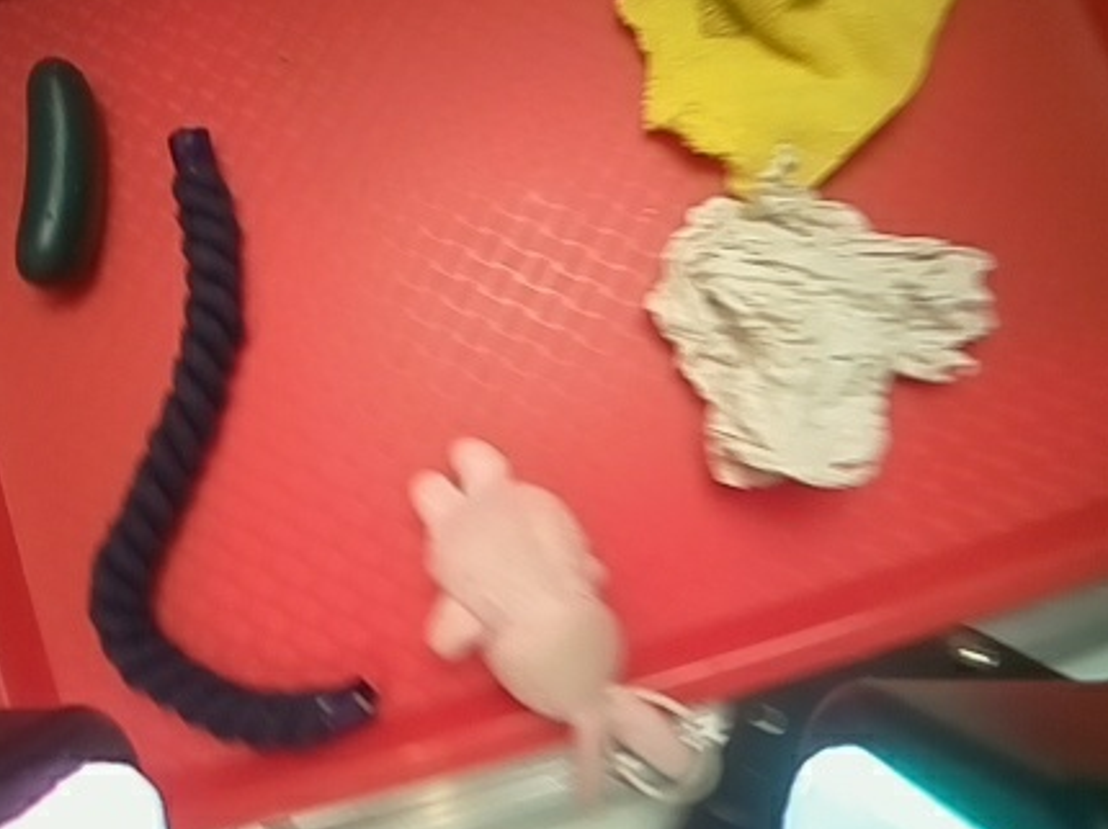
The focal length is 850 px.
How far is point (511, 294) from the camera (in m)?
0.27
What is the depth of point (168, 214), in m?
0.28
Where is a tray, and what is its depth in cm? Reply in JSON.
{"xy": [1101, 214], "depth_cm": 25.5}
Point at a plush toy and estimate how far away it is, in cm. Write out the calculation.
Pixel: (521, 575)
Edges: (448, 468), (605, 782)
Size in the image = √((605 − 448)² + (782 − 468)²) = 351 px
True size ≈ 10.4 cm
Depth = focal length × true size ÷ size in the image = 850 × 10.4 ÷ 351 = 25.2 cm
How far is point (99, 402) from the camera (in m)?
0.28
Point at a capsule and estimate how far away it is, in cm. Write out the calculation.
Pixel: (57, 171)
Edges: (53, 283), (69, 62)
Size in the image = √((69 − 53)² + (283 − 62)²) = 222 px
True size ≈ 7.4 cm
Depth = focal length × true size ÷ size in the image = 850 × 7.4 ÷ 222 = 28.3 cm
